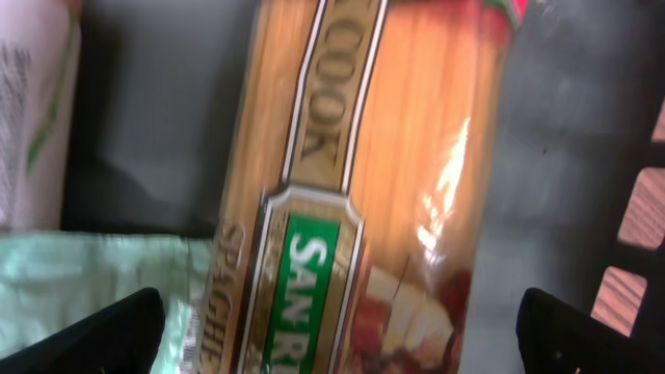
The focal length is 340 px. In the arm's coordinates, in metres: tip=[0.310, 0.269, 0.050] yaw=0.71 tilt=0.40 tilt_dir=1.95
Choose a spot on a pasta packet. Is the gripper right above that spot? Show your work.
Pasta packet: pixel (358, 176)
Going straight down, the gripper lands at: (330, 307)
Gap right in the image ≈ 0.005 m
Gap up in the image ≈ 0.038 m
Image right, in the arm's axes = (cos(yaw), sin(yaw)) = (cos(0.71), sin(0.71)) = (0.758, 0.652)
Image up, in the arm's axes = (-sin(yaw), cos(yaw)) = (-0.652, 0.758)
Move = gap right × image right + gap up × image up = 0.005 × (0.758, 0.652) + 0.038 × (-0.652, 0.758) = (-0.021, 0.032) m
Target = tip + move = (0.310, 0.269) + (-0.021, 0.032) = (0.289, 0.301) m
Distance to move = √((-0.021)² + 0.032²) = 0.038 m
Lined up (within 0.02 m)? 0.038 ≥ 0.02, so no
